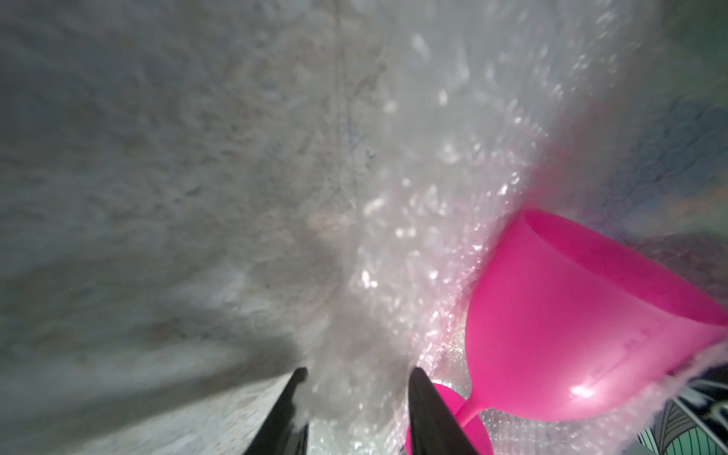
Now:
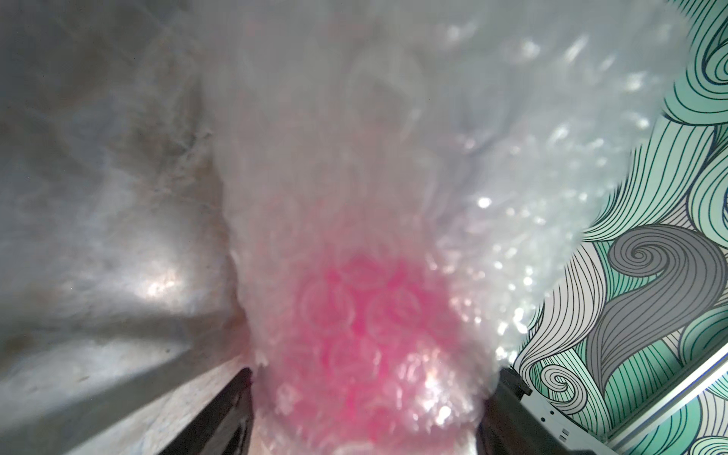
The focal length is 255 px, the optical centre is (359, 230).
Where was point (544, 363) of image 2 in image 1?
hidden
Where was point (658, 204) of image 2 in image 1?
out of view
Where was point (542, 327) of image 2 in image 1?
hidden
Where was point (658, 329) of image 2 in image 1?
out of view
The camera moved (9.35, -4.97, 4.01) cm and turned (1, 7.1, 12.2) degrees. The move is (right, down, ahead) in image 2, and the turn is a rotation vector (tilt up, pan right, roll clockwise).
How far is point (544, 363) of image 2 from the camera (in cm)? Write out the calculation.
Match in image 1: hidden, so can't triangulate
Depth by eye ≈ 71.2 cm
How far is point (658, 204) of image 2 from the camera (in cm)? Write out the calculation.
Match in image 1: out of view, so can't triangulate
Depth by eye ≈ 50.3 cm
